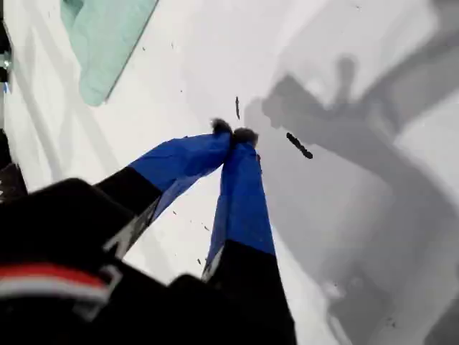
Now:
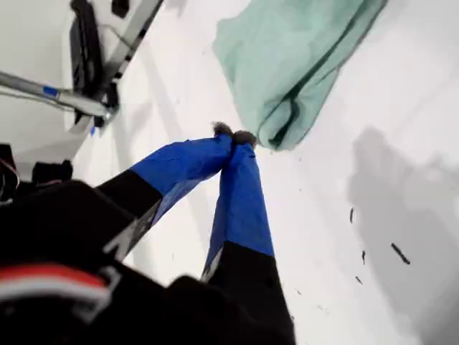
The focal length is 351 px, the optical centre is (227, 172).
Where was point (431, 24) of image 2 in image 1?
out of view
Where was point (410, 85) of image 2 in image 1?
out of view
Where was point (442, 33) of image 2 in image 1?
out of view
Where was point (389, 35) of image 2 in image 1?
out of view
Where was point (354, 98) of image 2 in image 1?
out of view
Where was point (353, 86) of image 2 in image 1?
out of view
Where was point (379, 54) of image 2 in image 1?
out of view
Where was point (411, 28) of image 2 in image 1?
out of view
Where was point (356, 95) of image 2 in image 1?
out of view
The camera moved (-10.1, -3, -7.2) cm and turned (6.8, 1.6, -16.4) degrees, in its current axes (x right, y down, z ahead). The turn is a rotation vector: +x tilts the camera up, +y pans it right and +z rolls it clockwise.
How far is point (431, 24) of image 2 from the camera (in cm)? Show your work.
Match in image 1: out of view, so can't triangulate
Depth ≈ 21.1 cm
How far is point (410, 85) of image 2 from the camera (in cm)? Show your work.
Match in image 1: out of view, so can't triangulate
Depth ≈ 21.8 cm
